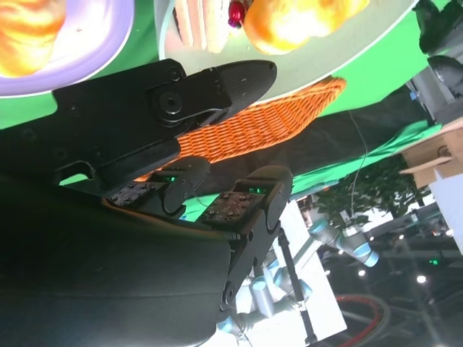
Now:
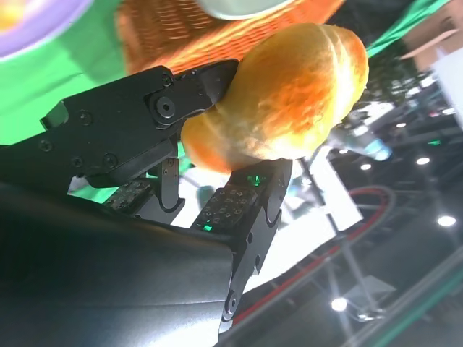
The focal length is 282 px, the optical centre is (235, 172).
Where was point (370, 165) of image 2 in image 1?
[364, 272]
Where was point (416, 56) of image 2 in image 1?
[415, 173]
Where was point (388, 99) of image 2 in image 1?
[389, 208]
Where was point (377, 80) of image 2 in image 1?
[378, 188]
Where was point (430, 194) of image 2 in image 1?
[428, 319]
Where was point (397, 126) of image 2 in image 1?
[397, 237]
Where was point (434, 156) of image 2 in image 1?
[434, 276]
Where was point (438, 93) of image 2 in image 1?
[439, 213]
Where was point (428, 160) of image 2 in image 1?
[426, 279]
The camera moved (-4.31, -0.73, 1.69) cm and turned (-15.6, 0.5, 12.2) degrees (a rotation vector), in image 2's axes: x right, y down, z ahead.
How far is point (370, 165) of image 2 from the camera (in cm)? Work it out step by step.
In image 1: (364, 272)
Lens distortion: small
Without the rotation = (364, 272) rotated by (15.6, -0.5, -12.2) degrees = (365, 164)
Parallax in x = 365 − 370 = -5 px, too small to triangulate
Depth ≈ 502.3 cm
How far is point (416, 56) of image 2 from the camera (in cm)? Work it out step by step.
In image 1: (415, 173)
Lens distortion: small
Without the rotation = (415, 173) rotated by (15.6, -0.5, -12.2) degrees = (409, 54)
Parallax in x = 409 − 416 = -7 px, too small to triangulate
Depth ≈ 203.2 cm
